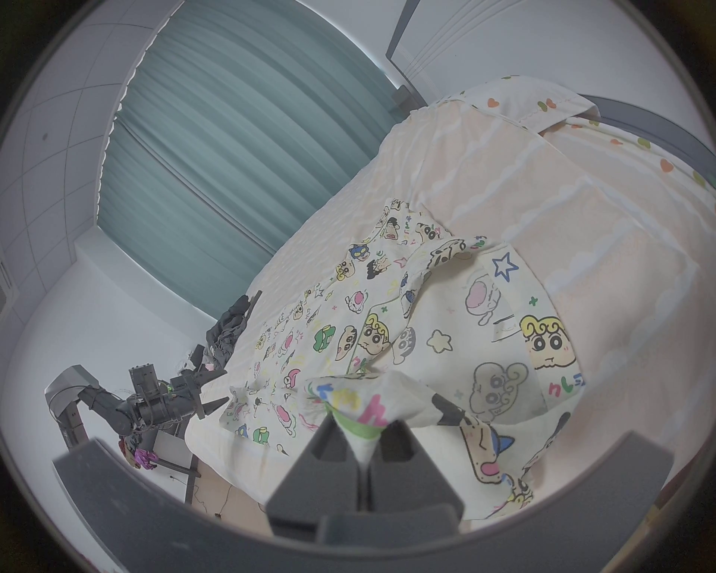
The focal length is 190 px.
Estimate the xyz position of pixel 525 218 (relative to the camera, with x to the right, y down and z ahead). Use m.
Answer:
(0.180, -0.073, 0.157)

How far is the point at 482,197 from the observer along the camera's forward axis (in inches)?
8.35

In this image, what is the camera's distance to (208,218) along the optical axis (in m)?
1.470

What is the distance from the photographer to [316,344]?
29.8 centimetres

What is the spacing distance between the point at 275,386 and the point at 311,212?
1.539 metres

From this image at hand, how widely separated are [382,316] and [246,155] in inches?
68.13

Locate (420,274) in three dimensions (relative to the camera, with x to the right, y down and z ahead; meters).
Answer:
(0.066, -0.013, 0.192)

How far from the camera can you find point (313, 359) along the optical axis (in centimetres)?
28.6

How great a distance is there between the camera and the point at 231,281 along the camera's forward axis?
1947 millimetres

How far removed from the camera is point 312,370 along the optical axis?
0.271 meters

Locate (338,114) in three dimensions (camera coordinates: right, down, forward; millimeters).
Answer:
(-131, -1289, 1140)

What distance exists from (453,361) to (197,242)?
90.33 inches

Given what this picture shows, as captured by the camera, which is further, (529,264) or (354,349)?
(354,349)

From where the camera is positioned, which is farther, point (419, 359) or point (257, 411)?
point (257, 411)

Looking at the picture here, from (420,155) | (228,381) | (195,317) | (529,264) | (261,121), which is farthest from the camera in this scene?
(195,317)

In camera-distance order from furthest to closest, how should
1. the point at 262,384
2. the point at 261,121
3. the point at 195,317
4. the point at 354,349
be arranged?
the point at 195,317, the point at 261,121, the point at 262,384, the point at 354,349

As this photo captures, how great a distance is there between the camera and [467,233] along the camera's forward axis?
20.7 cm

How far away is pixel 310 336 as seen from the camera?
1.050 feet

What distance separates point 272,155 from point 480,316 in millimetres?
1724

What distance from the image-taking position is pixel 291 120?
43.80 inches

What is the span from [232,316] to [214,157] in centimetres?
132.7

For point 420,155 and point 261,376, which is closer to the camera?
point 420,155

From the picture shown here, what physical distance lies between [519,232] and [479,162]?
141 mm
